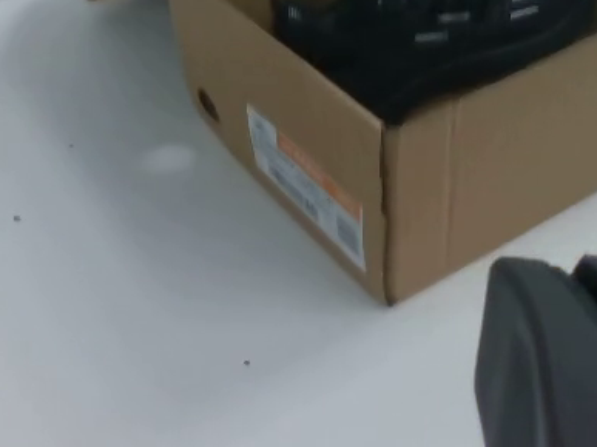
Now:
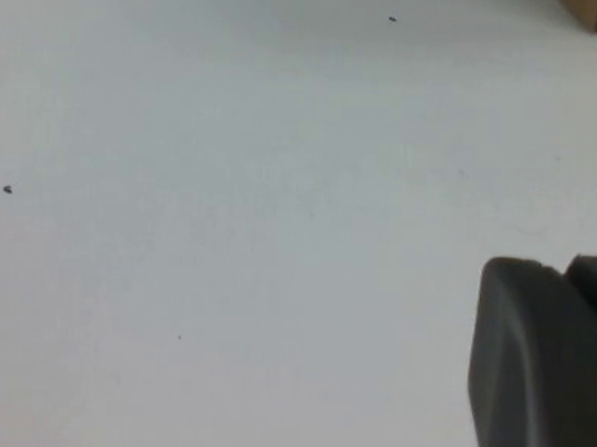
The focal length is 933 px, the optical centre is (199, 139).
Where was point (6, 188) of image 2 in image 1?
out of view
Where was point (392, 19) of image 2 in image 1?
[245, 360]
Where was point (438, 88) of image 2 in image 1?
[294, 418]
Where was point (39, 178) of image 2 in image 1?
out of view
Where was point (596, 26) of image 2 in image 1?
[387, 303]
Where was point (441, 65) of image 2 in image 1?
[291, 392]
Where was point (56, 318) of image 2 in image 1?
out of view
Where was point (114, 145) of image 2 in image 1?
out of view
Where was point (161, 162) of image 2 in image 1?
out of view
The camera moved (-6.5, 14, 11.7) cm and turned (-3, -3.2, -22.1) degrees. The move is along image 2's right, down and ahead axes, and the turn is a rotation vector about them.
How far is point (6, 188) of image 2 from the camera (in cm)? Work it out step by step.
In image 1: out of view, so can't triangulate
Depth by eye ≈ 28.0 cm
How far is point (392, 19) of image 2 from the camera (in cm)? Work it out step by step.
In image 1: (245, 360)
Lens distortion: small
Without the rotation = (245, 360) rotated by (3, 3.2, 22.1) degrees = (219, 321)
Shift in y = 321 − 19 = 302 px
Pixels from centre = 321 − 139 = 182 px
Depth = (focal length × move down − pixels from centre × move ahead) / shift = (933 × 14 − 182 × 11.7) / 302 = (13062 − 2129.4) / 302 = 10932.6 / 302 = 36.2 cm
